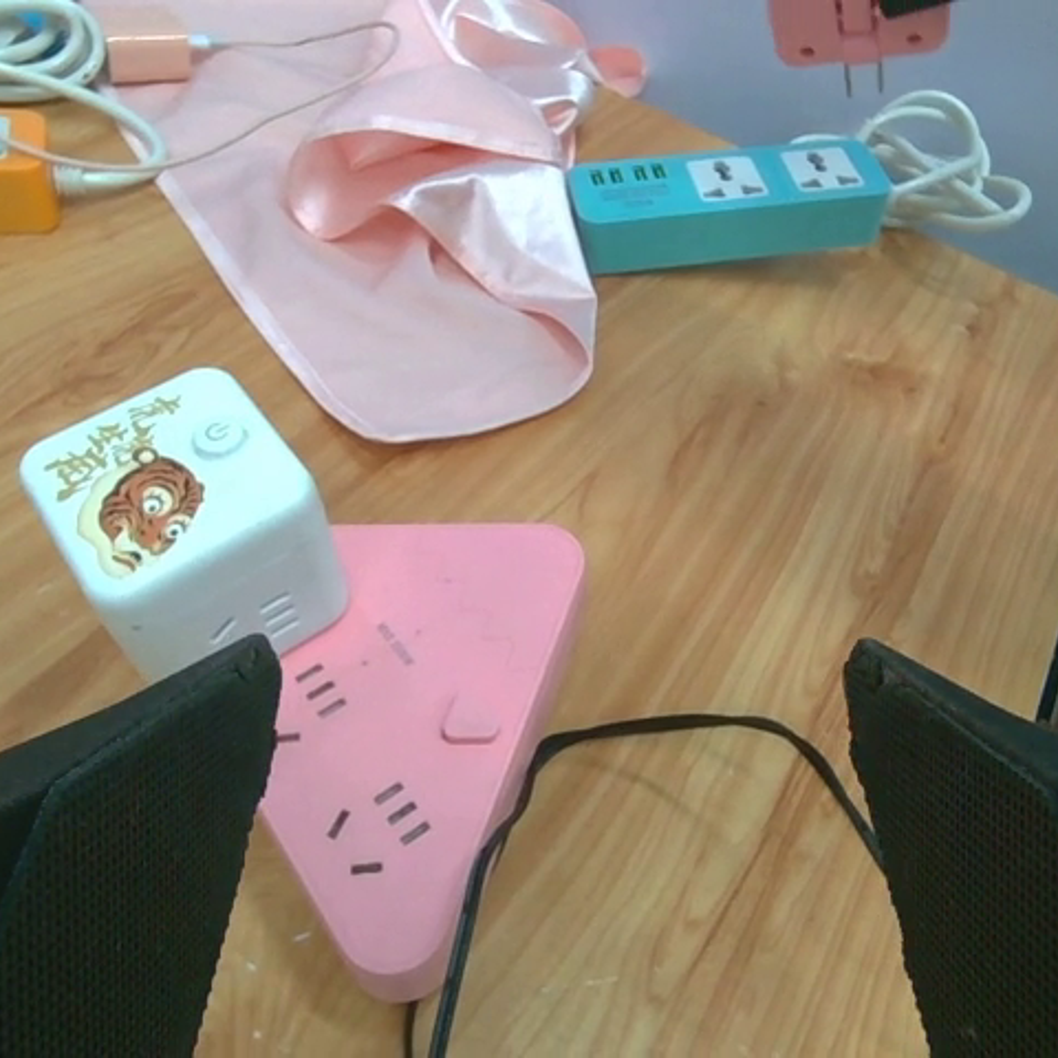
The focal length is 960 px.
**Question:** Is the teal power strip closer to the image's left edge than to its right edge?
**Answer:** no

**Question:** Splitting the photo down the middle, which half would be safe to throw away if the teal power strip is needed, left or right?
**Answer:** left

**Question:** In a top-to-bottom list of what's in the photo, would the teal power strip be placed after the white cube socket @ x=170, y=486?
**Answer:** no

